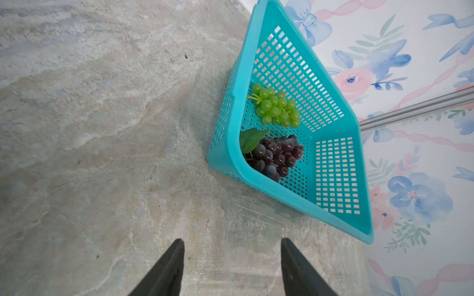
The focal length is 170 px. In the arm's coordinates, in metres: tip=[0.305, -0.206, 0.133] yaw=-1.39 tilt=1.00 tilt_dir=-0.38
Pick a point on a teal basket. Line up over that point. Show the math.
Teal basket: at (323, 188)
Going straight down, the gripper lands at: (164, 228)
Gap right in the picture ~ 0.330 m
Gap up in the picture ~ 0.061 m
Picture right, in the arm's axes = (cos(yaw), sin(yaw)) = (cos(-1.39), sin(-1.39)) = (0.180, -0.984)
Picture up, in the arm's axes = (-sin(yaw), cos(yaw)) = (0.984, 0.180)
Move = gap right * picture right + gap up * picture up = 0.330 * (0.180, -0.984) + 0.061 * (0.984, 0.180) = (0.119, -0.314) m
New position = tip + move = (0.305, -0.206) + (0.119, -0.314) = (0.424, -0.520) m
Distance to move = sqrt(0.119**2 + (-0.314)**2) = 0.336 m
Lined up already (within 0.02 m)? 0.336 >= 0.02, so no
